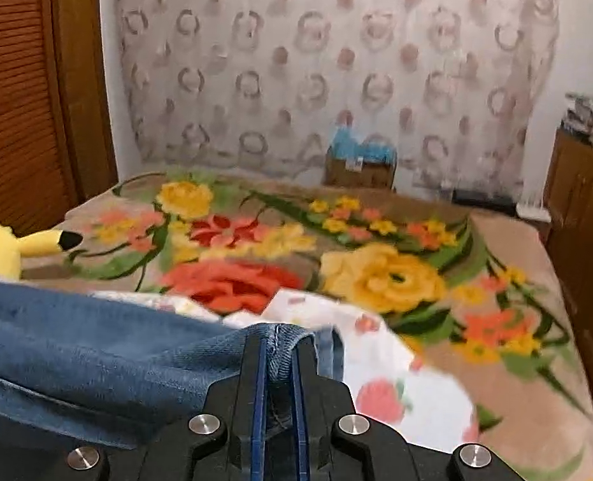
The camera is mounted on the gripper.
In this photo, of the spot at pixel (403, 212) and the spot at pixel (406, 118), the more distant one is the spot at pixel (406, 118).
The spot at pixel (552, 257) appears at a camera distance of 1.7 m.
A string stretched from the spot at pixel (389, 70) to the spot at pixel (518, 6) would measure 0.7 m.
From the camera, the spot at pixel (134, 112) is more distant than the spot at pixel (561, 102) by 0.5 m.
The estimated distance from the spot at pixel (552, 257) to the spot at pixel (406, 118) is 1.0 m.
The picture puts the spot at pixel (518, 6) at a depth of 1.4 m.
Measured point to point, the spot at pixel (561, 102) and the spot at pixel (403, 212) are 1.2 m apart.
